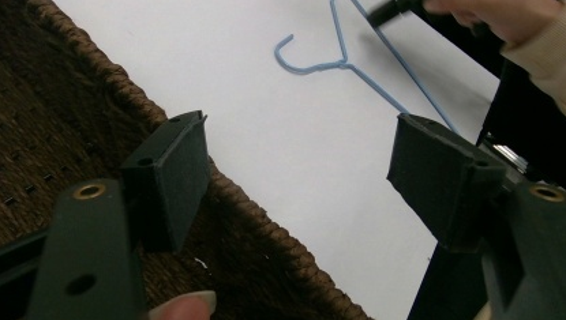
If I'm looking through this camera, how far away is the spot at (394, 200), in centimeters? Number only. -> 29.4
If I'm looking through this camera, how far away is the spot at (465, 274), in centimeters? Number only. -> 27.9
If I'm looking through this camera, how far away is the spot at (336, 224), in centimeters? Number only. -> 25.6
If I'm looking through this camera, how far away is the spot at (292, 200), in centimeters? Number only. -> 25.2
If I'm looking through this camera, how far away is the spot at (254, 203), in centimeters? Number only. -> 10.5
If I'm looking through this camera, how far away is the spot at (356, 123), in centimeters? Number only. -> 32.9
